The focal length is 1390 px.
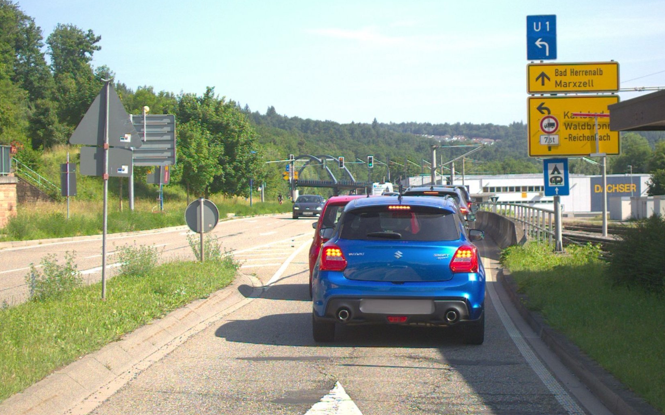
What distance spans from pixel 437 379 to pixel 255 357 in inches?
82.5

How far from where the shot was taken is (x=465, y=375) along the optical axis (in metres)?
11.4

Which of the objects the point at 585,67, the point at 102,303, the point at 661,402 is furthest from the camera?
the point at 585,67

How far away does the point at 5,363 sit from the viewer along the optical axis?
33.2ft

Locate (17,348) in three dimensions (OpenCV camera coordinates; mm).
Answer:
(-2417, 1077, 10619)

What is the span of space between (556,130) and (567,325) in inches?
536

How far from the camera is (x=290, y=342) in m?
13.6

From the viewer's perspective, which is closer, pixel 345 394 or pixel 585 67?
pixel 345 394

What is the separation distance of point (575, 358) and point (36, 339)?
15.6 ft

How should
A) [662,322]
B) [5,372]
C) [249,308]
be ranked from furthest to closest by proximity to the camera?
1. [249,308]
2. [662,322]
3. [5,372]

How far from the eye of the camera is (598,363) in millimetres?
11223

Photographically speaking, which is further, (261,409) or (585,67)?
(585,67)

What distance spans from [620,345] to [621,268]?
8746 millimetres

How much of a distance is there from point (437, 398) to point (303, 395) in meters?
0.99

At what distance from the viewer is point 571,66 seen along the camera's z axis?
27.2 metres

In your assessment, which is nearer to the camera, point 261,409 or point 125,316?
point 261,409

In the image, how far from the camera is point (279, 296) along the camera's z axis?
1908cm

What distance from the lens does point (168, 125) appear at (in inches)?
2718

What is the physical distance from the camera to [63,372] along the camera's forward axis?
403 inches

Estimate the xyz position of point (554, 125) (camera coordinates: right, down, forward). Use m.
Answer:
(4.35, -1.61, 27.23)

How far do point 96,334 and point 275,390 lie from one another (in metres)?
2.33

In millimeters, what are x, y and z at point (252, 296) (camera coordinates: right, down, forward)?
(-1102, 1220, 19192)

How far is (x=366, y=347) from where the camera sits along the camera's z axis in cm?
1324
